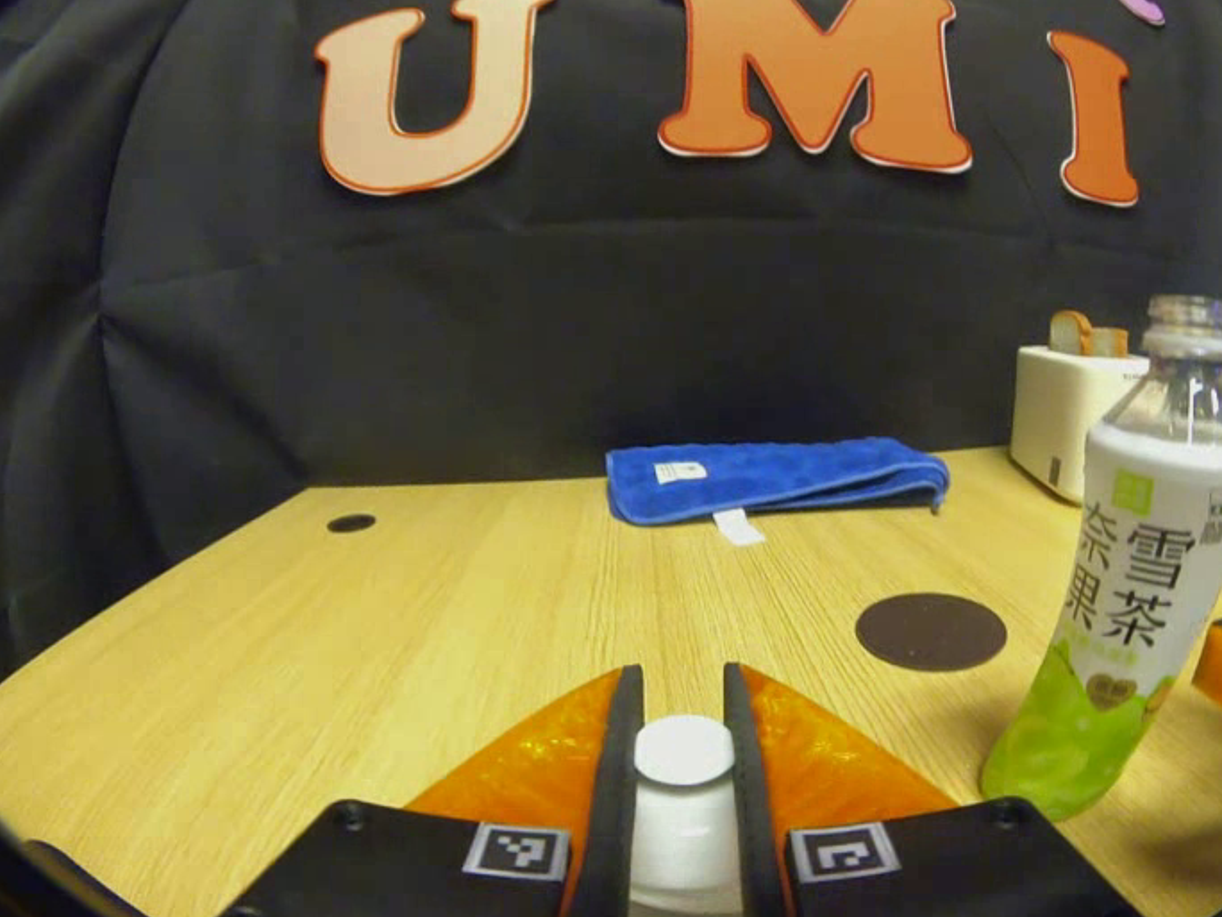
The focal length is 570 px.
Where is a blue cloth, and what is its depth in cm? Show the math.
Pixel: (767, 478)
Edge pixels: (608, 488), (944, 465)
Apparent span = √((944 − 608)² + (488 − 465)²) = 337 px
True span ≈ 36.1 cm
Distance from the camera = focal length × true span ÷ apparent span = 570 × 36.1 ÷ 337 = 61.1 cm
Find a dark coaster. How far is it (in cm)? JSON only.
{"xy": [926, 630], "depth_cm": 31.9}
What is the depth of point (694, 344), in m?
0.627
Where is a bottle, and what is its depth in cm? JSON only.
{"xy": [1099, 669], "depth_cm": 11.7}
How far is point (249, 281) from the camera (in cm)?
54.9
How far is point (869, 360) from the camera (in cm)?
63.9
